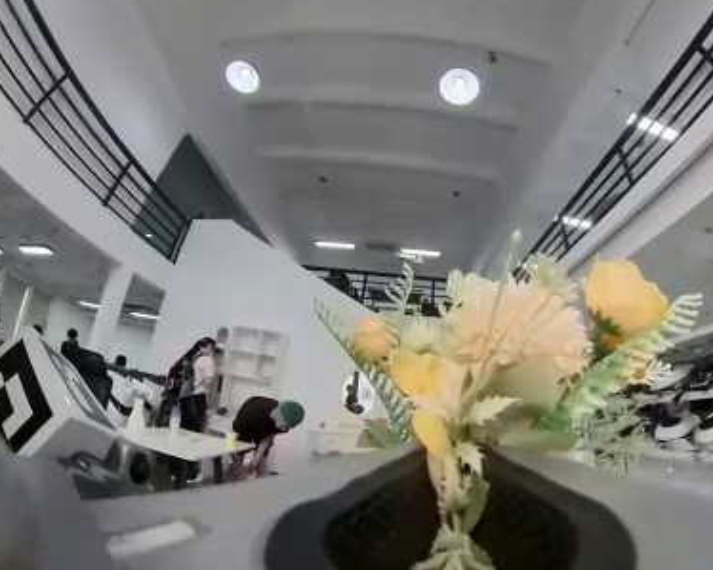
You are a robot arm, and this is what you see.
Estimate how far from the lens pixel column 235, row 300 is.
=> about 440 centimeters
Estimate how far from the lens pixel column 346, row 203 is.
=> about 793 centimeters
Estimate how far from the lens pixel column 488, row 244 is.
=> about 711 centimeters
Estimate how far from the lens pixel column 471, row 218 is.
=> about 727 centimeters
